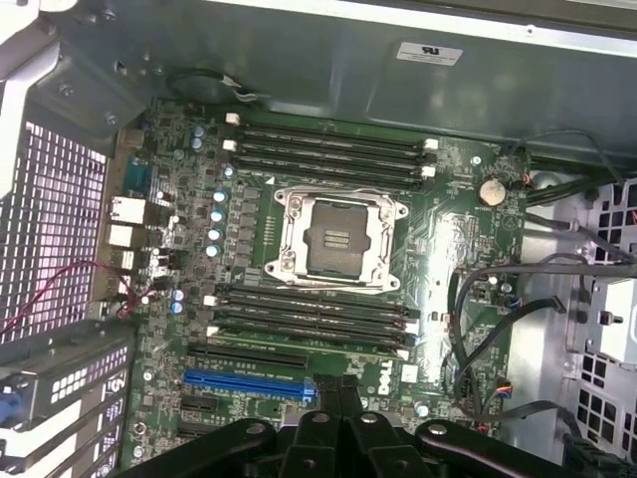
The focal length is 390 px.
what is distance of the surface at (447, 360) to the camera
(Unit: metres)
0.299

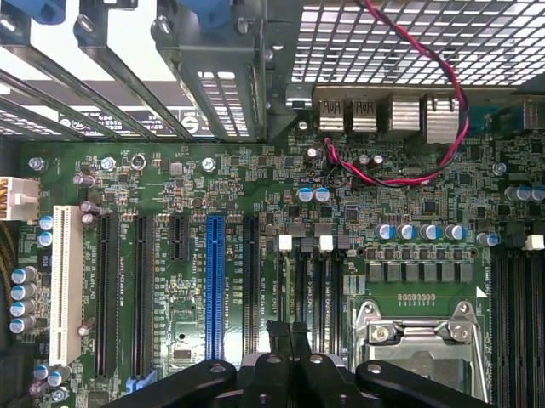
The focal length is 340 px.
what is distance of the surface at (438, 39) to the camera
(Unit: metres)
0.119

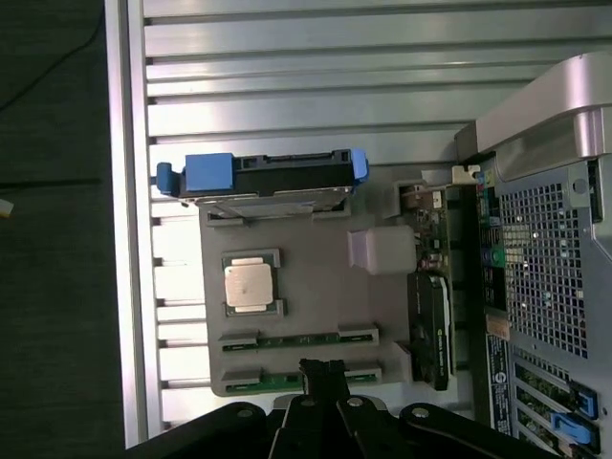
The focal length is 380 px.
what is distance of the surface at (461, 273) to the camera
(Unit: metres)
0.366

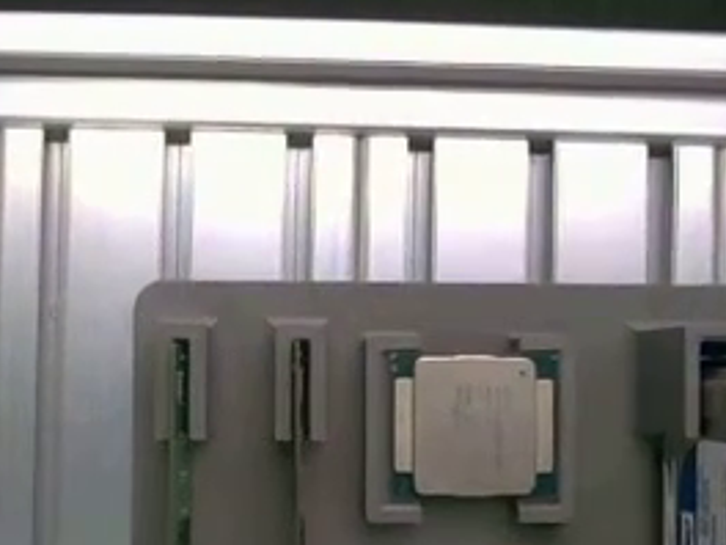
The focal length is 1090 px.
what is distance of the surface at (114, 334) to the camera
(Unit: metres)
0.345

